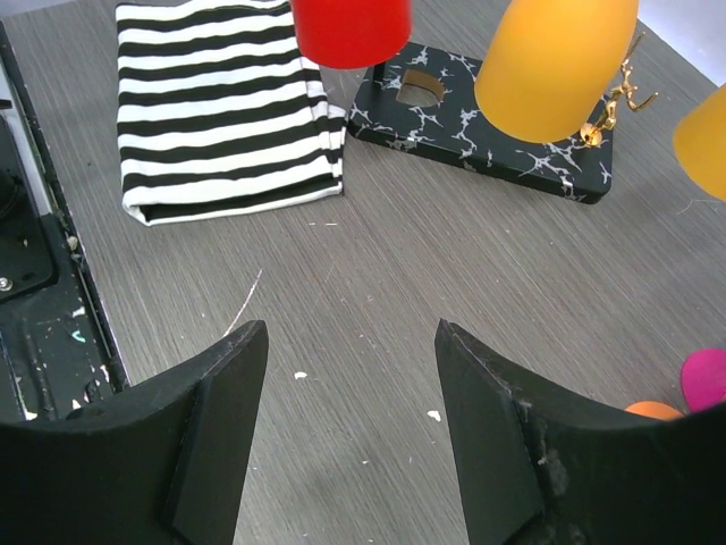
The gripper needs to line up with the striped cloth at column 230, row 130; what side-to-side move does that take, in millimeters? left 120 mm
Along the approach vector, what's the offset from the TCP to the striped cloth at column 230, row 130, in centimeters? 30.4 cm
